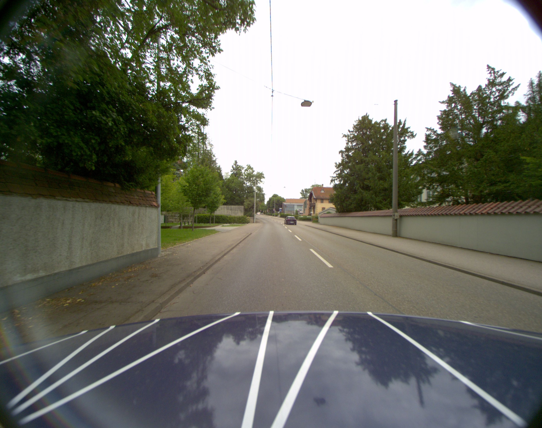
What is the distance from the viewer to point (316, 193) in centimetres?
6431

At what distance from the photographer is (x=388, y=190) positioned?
21.1 metres

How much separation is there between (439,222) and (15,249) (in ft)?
46.2

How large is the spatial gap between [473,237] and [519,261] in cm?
165

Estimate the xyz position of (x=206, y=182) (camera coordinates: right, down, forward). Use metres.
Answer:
(-5.69, -2.90, 16.53)

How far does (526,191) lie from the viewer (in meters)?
7.11

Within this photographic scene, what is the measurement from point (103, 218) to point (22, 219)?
1420mm

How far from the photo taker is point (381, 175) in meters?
19.6

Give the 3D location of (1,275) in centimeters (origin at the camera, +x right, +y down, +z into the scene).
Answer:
(-388, 85, 273)

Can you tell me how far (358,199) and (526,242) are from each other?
44.3 ft

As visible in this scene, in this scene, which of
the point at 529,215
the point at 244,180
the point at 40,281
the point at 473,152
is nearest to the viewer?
the point at 40,281

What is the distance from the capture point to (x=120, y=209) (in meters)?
4.79

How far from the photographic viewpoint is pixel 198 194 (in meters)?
16.0

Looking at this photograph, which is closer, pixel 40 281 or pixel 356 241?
pixel 40 281

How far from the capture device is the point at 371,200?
2019 cm

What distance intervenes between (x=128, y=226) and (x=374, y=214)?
17.0 meters

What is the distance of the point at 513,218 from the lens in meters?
6.62

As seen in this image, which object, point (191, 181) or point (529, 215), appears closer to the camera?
point (529, 215)

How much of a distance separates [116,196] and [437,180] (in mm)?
15829

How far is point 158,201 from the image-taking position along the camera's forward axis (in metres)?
6.83

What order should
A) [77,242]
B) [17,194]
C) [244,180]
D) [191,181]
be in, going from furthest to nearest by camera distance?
1. [244,180]
2. [191,181]
3. [77,242]
4. [17,194]

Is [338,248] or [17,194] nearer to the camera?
[17,194]

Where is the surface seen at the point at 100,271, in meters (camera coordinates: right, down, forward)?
(-3.84, 1.23, 4.27)
